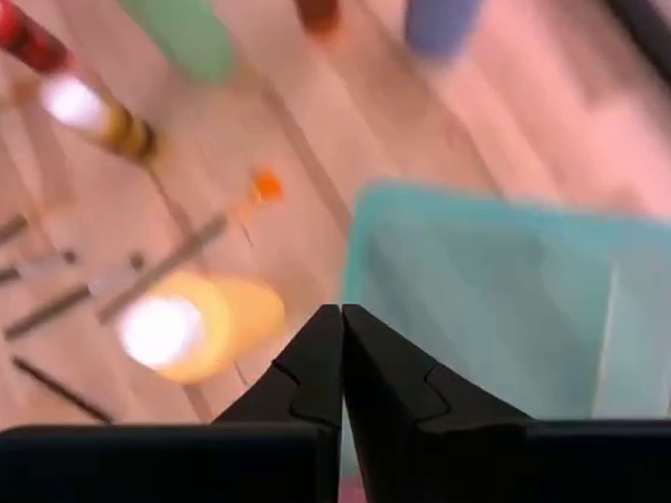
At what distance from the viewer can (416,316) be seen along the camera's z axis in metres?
0.339

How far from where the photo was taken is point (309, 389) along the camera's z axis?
6.7 centimetres

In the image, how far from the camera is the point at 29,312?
0.364 metres

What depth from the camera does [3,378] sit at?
361 millimetres

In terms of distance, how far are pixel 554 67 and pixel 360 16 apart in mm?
148

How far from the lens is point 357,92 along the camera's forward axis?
35.8cm

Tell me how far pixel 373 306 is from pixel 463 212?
93 mm

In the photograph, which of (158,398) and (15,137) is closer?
(158,398)

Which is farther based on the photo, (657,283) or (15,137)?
(15,137)

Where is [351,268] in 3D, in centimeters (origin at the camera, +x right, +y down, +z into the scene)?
(1.1, 1.3, 34.6)

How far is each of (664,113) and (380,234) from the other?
21.1cm

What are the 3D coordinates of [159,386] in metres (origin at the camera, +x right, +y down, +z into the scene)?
(-0.134, 0.103, 0.350)

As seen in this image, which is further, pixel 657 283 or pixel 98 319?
pixel 98 319

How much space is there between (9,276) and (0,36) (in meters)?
0.184

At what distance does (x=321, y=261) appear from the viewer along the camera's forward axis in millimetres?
348

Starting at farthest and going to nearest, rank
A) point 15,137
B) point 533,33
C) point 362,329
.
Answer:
point 15,137, point 533,33, point 362,329

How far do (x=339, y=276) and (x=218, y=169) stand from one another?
0.412 feet

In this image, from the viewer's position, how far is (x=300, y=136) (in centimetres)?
35.8

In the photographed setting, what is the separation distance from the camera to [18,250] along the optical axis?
1.216 ft

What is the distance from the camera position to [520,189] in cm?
34.0

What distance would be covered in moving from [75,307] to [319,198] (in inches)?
8.38

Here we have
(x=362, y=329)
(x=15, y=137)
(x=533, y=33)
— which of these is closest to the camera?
(x=362, y=329)

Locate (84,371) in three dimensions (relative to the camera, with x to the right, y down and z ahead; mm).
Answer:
(-197, 94, 356)
